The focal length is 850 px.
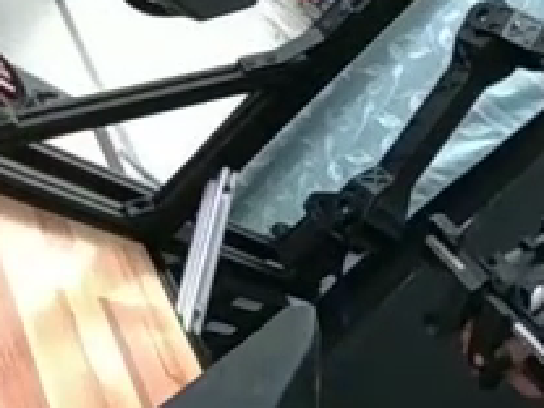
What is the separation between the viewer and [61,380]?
0.60 metres

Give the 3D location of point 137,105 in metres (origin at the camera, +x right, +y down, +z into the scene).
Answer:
(-0.107, -0.080, 0.706)

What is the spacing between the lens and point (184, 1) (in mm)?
290

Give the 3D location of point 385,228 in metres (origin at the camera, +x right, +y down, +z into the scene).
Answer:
(0.132, 0.028, 0.960)

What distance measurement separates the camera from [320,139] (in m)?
2.51

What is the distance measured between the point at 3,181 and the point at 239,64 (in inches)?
8.50

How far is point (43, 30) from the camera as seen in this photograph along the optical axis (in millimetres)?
3196

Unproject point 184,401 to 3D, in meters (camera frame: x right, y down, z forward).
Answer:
(-0.008, 0.018, 0.077)

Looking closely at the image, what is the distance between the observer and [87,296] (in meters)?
0.70

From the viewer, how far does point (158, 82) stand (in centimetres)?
71.7

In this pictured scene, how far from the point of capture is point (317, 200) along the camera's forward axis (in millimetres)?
993

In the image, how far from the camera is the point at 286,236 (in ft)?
3.31

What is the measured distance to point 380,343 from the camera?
2.40m
